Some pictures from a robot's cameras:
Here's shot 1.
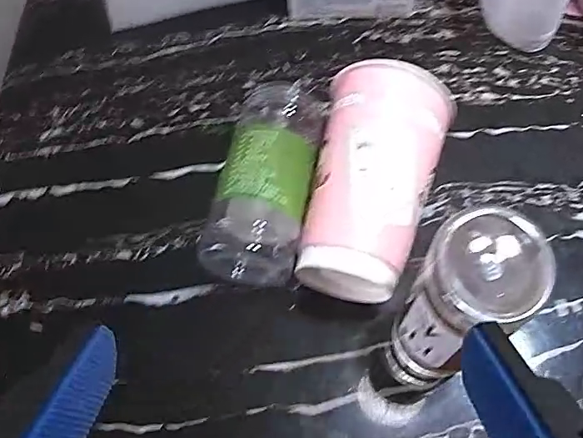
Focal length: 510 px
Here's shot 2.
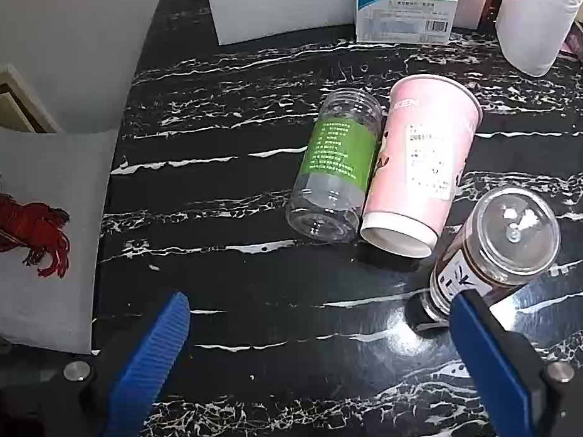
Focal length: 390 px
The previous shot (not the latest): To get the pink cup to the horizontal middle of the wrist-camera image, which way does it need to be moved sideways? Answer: left
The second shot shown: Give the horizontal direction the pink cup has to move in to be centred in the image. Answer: left
